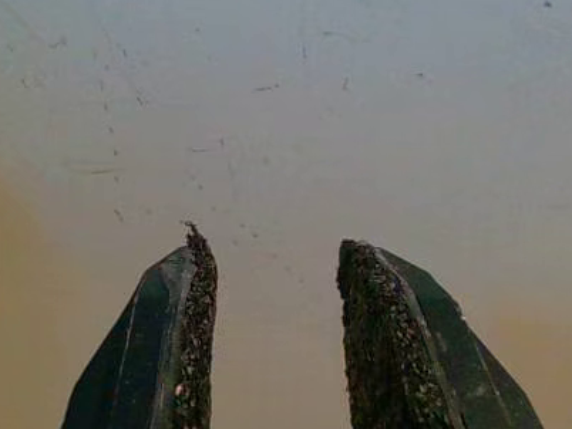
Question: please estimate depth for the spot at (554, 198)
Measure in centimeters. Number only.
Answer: 21.4

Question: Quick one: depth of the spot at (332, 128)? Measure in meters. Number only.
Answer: 0.224

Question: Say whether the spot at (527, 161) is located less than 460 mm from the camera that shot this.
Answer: Yes.

